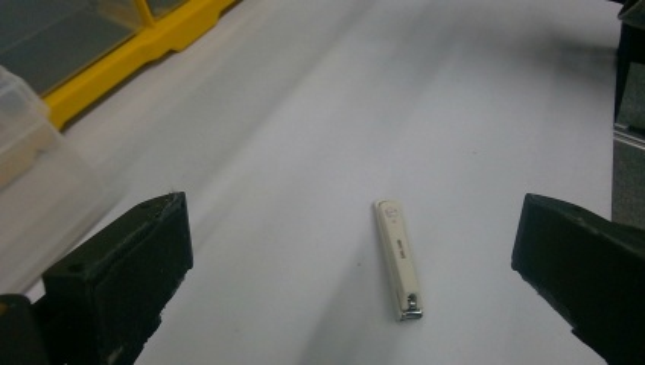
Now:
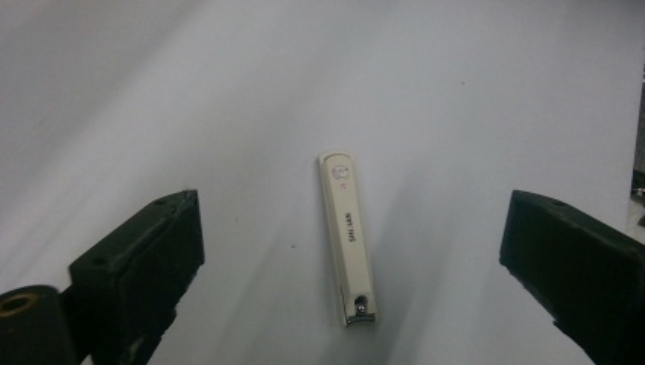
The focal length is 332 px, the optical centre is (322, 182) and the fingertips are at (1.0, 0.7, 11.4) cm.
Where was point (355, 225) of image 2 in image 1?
[404, 248]
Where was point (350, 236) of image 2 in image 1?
[401, 255]
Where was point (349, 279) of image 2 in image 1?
[402, 282]
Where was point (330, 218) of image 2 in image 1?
[385, 243]
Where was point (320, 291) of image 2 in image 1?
[379, 295]
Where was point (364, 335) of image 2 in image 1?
[414, 328]
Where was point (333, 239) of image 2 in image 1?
[388, 257]
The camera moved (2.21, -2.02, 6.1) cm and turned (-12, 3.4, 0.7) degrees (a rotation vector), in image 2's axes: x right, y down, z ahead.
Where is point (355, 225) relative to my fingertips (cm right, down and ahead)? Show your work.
Same point in image 1: (404, 248)
Lens distortion: small
Corrected for the turn = (404, 248) rotated by (12, -3.4, -0.7) degrees = (382, 176)
Disparity in y = 176 − 225 = -49 px
Pixels from centre = 176 − 182 = -6 px
Depth = (focal length × move down − pixels from centre × move ahead) / disparity = (332 × (-2.02) − (-6) × 6.1) / (-49) = (-670.64 − (-36.6)) / (-49) = -634.04 / (-49) = 12.9 cm
Right of the camera = (x − centre x) × depth / focal length = (355 − 322) × 12.9 / 332 = 1.3 cm
Down from the camera = (y − centre y) × depth / focal length = (225 − 182) × 12.9 / 332 = 1.7 cm
Offset = (right, down, depth) − fingertips = (1.3, 1.7, 12.9) − (1.0, 0.7, 11.4) = (0.3, 1.0, 1.5) cm
Between the fingers? maybe
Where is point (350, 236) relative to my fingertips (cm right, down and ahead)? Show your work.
Same point in image 1: (401, 255)
Lens distortion: small
Corrected for the turn = (401, 255) rotated by (12, -3.4, -0.7) degrees = (379, 183)
Disparity in y = 183 − 236 = -53 px
Pixels from centre = 183 − 182 = 1 px
Depth = (focal length × move down − pixels from centre × move ahead) / disparity = (332 × (-2.02) − 1 × 6.1) / (-53) = (-670.64 − 6.1) / (-53) = -676.74 / (-53) = 12.8 cm
Right of the camera = (x − centre x) × depth / focal length = (350 − 322) × 12.8 / 332 = 1.1 cm
Down from the camera = (y − centre y) × depth / focal length = (236 − 182) × 12.8 / 332 = 2.1 cm
Offset = (right, down, depth) − fingertips = (1.1, 2.1, 12.8) − (1.0, 0.7, 11.4) = (0.1, 1.4, 1.4) cm
Between the fingers? maybe
